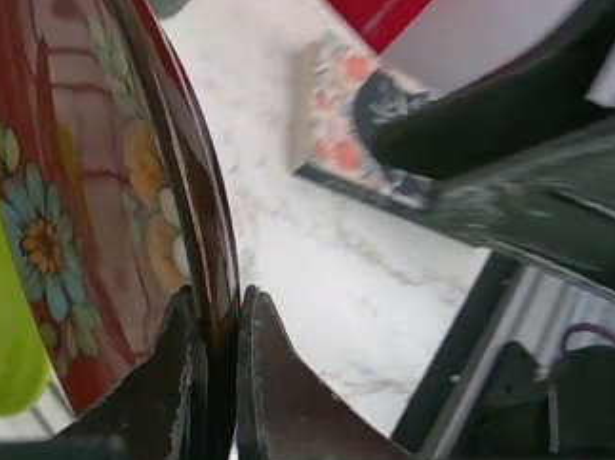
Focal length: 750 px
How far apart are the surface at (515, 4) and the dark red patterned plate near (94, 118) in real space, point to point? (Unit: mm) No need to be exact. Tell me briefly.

Just about 614 mm.

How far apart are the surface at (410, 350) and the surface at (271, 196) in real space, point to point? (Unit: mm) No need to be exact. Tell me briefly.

Just about 159 mm.

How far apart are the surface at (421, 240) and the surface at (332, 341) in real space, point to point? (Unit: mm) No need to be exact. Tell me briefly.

Just about 147 mm.

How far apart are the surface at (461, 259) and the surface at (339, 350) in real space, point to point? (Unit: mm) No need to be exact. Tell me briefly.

Just about 175 mm.

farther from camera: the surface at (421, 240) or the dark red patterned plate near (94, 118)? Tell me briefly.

The surface at (421, 240) is the more distant one.

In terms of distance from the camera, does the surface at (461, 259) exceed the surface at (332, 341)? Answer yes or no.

Yes.

